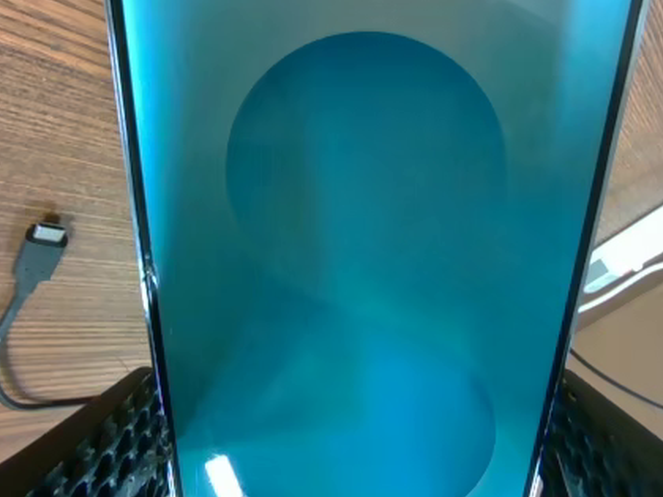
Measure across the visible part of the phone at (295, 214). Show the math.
Physical size ≈ 6.7 cm
Edge pixels: (134, 214), (595, 214)
Apparent size = 595 − 134 = 461 px
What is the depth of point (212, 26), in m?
0.063
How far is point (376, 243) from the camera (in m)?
0.075
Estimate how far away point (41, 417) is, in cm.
28.0
